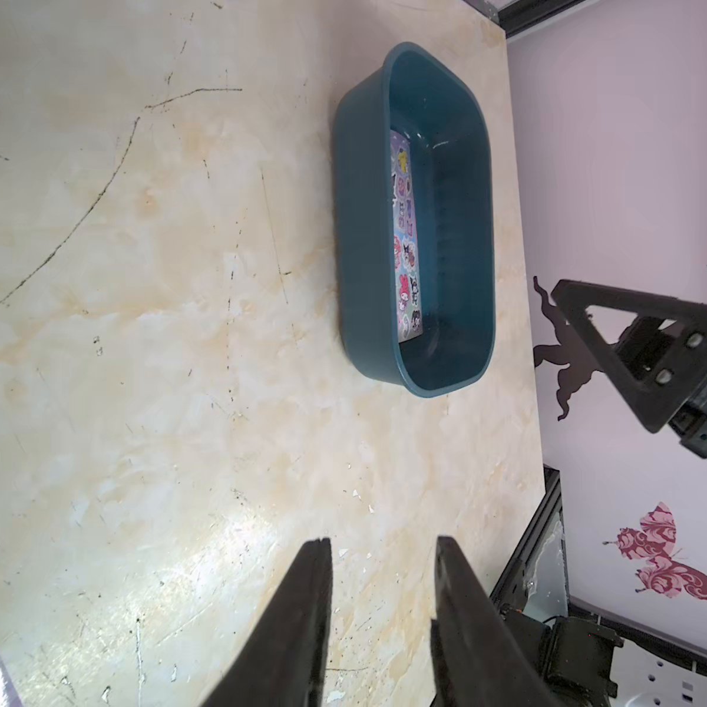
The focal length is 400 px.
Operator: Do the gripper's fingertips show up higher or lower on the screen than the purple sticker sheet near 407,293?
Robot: lower
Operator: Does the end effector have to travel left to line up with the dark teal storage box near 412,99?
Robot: no
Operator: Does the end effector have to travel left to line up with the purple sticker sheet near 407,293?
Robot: no
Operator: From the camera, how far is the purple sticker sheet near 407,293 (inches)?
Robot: 14.4 in
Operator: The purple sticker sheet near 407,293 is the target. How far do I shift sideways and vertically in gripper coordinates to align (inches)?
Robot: 1.2 in right, 1.6 in down
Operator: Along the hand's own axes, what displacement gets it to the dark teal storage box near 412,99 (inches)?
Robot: 1.3 in right, 4.2 in up, 13.1 in forward
